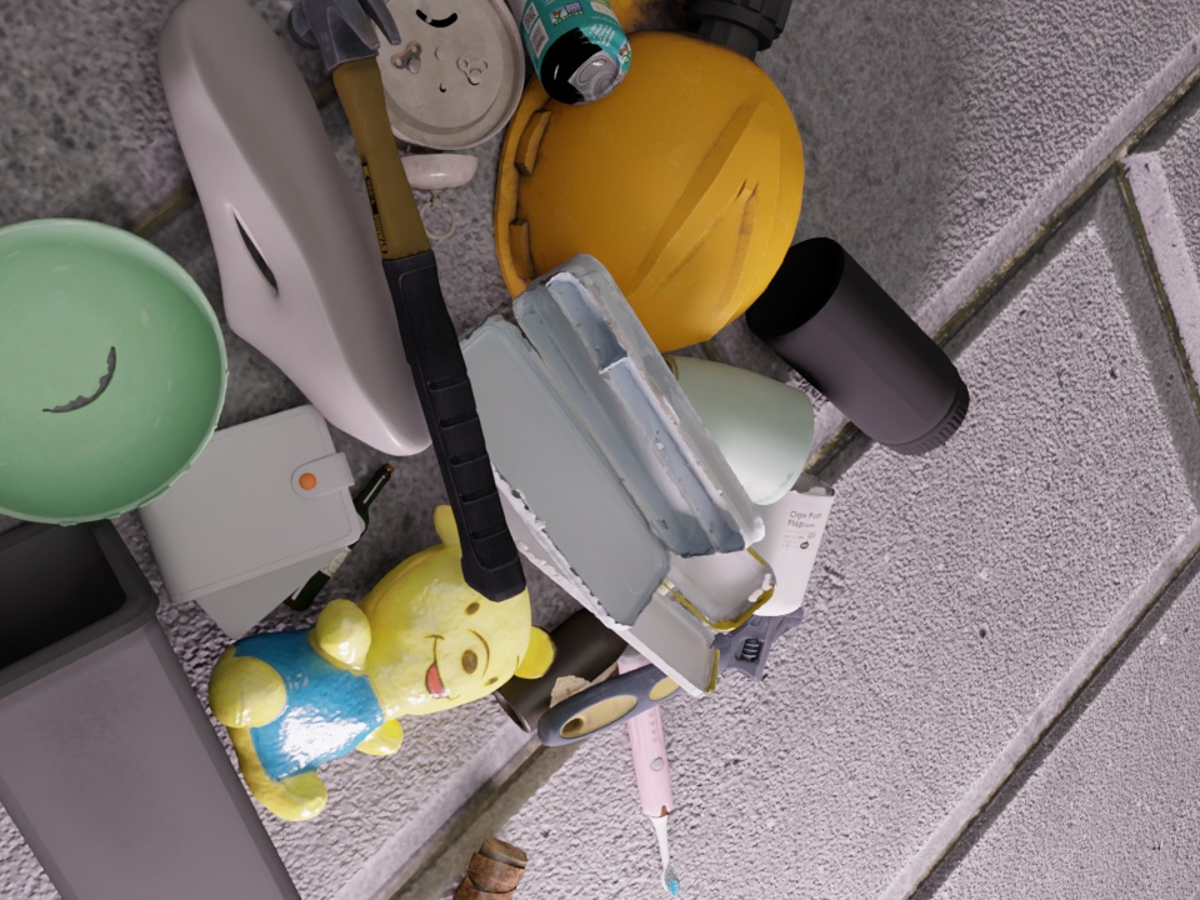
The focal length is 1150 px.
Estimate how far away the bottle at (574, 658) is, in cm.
81.7
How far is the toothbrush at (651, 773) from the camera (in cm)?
88.0
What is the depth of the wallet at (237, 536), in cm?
66.3
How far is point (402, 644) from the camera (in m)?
0.665
